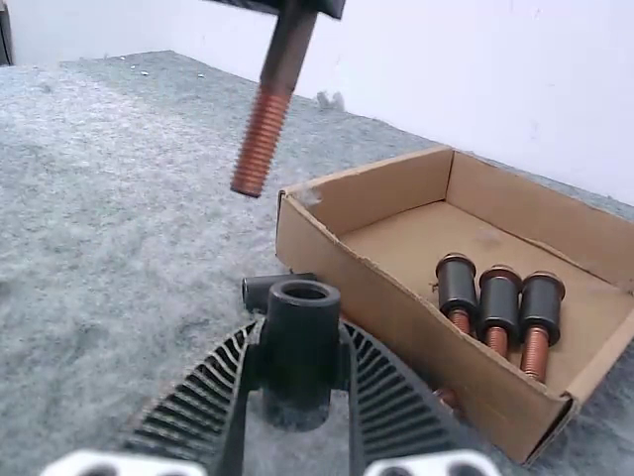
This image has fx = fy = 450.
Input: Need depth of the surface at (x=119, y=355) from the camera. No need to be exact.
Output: 18 centimeters
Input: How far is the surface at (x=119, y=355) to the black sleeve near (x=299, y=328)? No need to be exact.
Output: 11 centimeters
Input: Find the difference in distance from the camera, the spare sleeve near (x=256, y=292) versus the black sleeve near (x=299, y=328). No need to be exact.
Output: 10 centimeters
